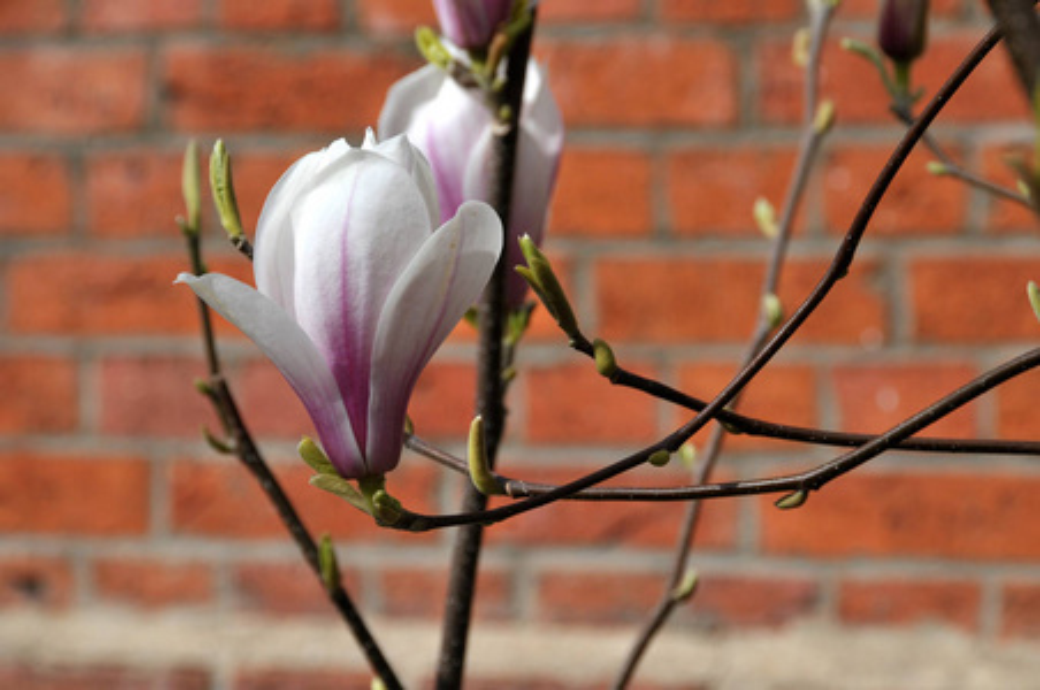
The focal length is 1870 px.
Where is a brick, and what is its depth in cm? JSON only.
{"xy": [728, 300], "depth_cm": 138.3}
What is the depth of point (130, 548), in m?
1.481
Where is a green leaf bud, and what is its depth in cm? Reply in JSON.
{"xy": [224, 192], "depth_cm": 57.3}
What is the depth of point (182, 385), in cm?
145.4
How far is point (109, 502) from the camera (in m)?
1.478
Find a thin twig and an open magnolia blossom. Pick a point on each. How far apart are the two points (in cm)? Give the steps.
Thin twig: pixel (762, 355), depth ≈ 52.1 cm
Open magnolia blossom: pixel (357, 290), depth ≈ 53.1 cm
Offset across the image ≈ 11.5 cm
Depth offset = 53.1 - 52.1 = 1.0 cm
Straight-line distance = √(offset across the image² + depth offset²) = √(11.5² + 1.0²) = 11.5 cm
